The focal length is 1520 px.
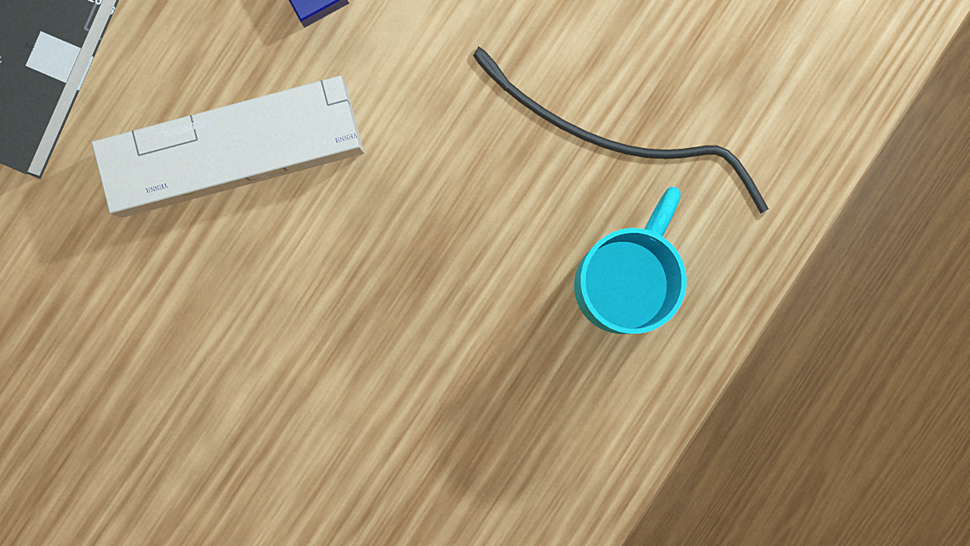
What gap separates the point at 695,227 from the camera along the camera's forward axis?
1.044 metres

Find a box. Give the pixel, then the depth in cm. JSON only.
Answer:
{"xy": [227, 147], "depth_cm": 101.3}

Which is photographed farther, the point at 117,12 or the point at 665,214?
the point at 117,12

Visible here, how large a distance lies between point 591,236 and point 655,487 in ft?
0.579

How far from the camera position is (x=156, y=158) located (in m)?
1.014

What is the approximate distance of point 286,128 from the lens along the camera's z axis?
1.013 metres

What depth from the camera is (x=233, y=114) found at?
1014mm

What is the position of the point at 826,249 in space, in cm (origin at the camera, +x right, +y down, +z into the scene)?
(38.9, -2.7, 173.5)

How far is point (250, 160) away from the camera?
1013mm

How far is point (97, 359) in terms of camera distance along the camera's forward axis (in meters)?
1.045

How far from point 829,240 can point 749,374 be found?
0.588 feet

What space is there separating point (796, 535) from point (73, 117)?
100.8 cm

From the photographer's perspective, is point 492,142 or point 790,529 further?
point 790,529

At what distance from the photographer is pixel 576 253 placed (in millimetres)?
1044

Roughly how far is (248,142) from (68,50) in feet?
0.451

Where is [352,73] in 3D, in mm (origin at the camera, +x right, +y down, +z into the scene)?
(-91, -138, 1051)

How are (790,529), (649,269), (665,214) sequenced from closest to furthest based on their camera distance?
(665,214)
(649,269)
(790,529)

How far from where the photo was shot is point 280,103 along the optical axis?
101.4cm
